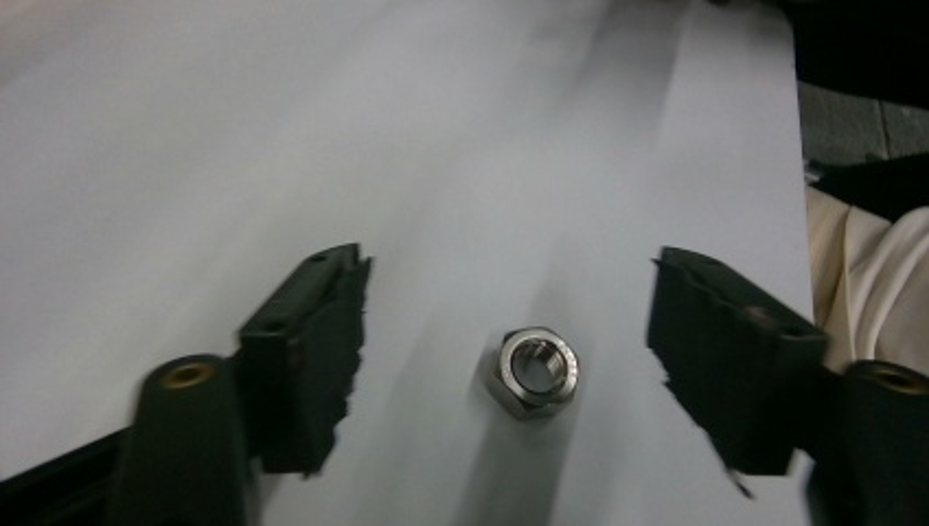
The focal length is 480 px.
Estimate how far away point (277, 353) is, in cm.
6.5
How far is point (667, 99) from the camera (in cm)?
20.4
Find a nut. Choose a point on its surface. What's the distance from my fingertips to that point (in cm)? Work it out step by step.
Where the fingertips would meet: at (507, 290), depth ≈ 11.2 cm
Nut: at (531, 397), depth ≈ 11.5 cm
Forward = object depth − fingertip depth = 11.5 − 11.2 = 0.3 cm
Right of the fingertips ≈ 0.6 cm
Down from the fingertips ≈ 2.6 cm
Straight-line distance = √(forward² + right² + down²) = √(0.3² + 0.6² + 2.6²) = 2.7 cm
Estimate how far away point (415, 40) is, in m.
0.199
